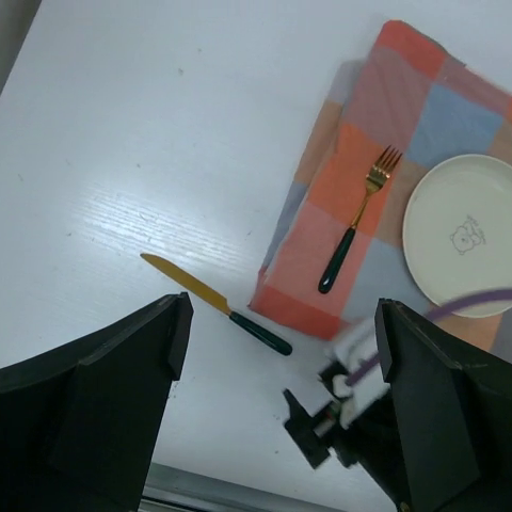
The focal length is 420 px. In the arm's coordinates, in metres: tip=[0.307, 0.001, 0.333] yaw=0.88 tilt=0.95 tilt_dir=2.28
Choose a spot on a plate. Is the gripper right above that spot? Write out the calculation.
Plate: at (474, 228)
Where the gripper would land: (228, 288)
Offset right in the image ≈ 0.305 m
Offset up in the image ≈ 0.074 m
Image right, in the arm's axes = (cos(yaw), sin(yaw)) = (cos(0.88), sin(0.88)) = (0.637, 0.771)
Image up, in the arm's axes = (-sin(yaw), cos(yaw)) = (-0.771, 0.637)
Move = offset right × image right + offset up × image up = 0.305 × (0.637, 0.771) + 0.074 × (-0.771, 0.637) = (0.137, 0.282) m
New position = tip + move = (0.307, 0.001) + (0.137, 0.282) = (0.444, 0.283) m
Length of the move = √(0.137² + 0.282²) = 0.314 m
Lined up (within 0.02 m)? 0.314 ≥ 0.02, so no
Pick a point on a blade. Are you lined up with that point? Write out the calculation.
Blade: at (196, 287)
Where the gripper would land: (228, 288)
Offset right in the image ≈ -0.034 m
Offset up in the image ≈ 0.000 m
Image right, in the arm's axes = (cos(yaw), sin(yaw)) = (cos(0.88), sin(0.88)) = (0.637, 0.771)
Image up, in the arm's axes = (-sin(yaw), cos(yaw)) = (-0.771, 0.637)
Move = offset right × image right + offset up × image up = -0.034 × (0.637, 0.771) + 0.000 × (-0.771, 0.637) = (-0.022, -0.026) m
New position = tip + move = (0.307, 0.001) + (-0.022, -0.026) = (0.285, -0.025) m
Length of the move = √((-0.022)² + (-0.026)²) = 0.034 m
Lined up (within 0.02 m)? 0.034 ≥ 0.02, so no
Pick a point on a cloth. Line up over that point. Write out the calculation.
Cloth: at (412, 98)
Where the gripper would land: (228, 288)
Offset right in the image ≈ 0.215 m
Offset up in the image ≈ 0.228 m
Image right, in the arm's axes = (cos(yaw), sin(yaw)) = (cos(0.88), sin(0.88)) = (0.637, 0.771)
Image up, in the arm's axes = (-sin(yaw), cos(yaw)) = (-0.771, 0.637)
Move = offset right × image right + offset up × image up = 0.215 × (0.637, 0.771) + 0.228 × (-0.771, 0.637) = (-0.039, 0.311) m
New position = tip + move = (0.307, 0.001) + (-0.039, 0.311) = (0.268, 0.312) m
Length of the move = √((-0.039)² + 0.311²) = 0.313 m
Lined up before moving (within 0.02 m)? 0.313 ≥ 0.02, so no
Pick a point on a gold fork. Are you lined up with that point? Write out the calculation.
Gold fork: at (381, 170)
Where the gripper would land: (228, 288)
Offset right in the image ≈ 0.176 m
Offset up in the image ≈ 0.139 m
Image right, in the arm's axes = (cos(yaw), sin(yaw)) = (cos(0.88), sin(0.88)) = (0.637, 0.771)
Image up, in the arm's axes = (-sin(yaw), cos(yaw)) = (-0.771, 0.637)
Move = offset right × image right + offset up × image up = 0.176 × (0.637, 0.771) + 0.139 × (-0.771, 0.637) = (0.005, 0.224) m
New position = tip + move = (0.307, 0.001) + (0.005, 0.224) = (0.312, 0.225) m
Length of the move = √(0.005² + 0.224²) = 0.224 m
Lined up (within 0.02 m)? 0.224 ≥ 0.02, so no
